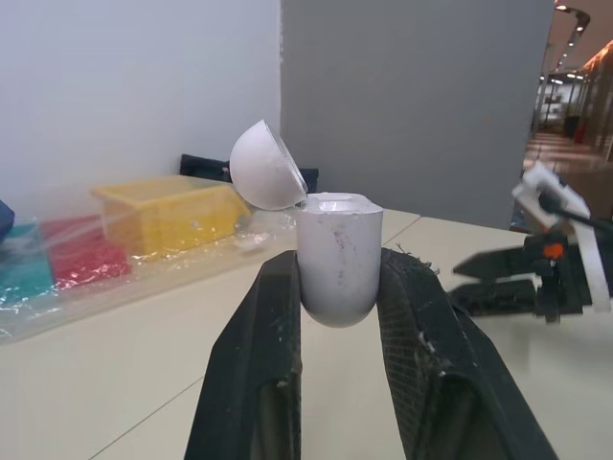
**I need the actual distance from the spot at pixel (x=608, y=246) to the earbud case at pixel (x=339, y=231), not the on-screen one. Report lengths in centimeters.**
23.2

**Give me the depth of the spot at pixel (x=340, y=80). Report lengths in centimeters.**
83.2

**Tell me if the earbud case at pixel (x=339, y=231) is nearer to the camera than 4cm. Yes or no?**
No.

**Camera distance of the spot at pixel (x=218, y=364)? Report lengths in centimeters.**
6.3

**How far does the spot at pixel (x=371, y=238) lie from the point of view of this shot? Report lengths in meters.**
0.084

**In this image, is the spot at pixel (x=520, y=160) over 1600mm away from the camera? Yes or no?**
No.

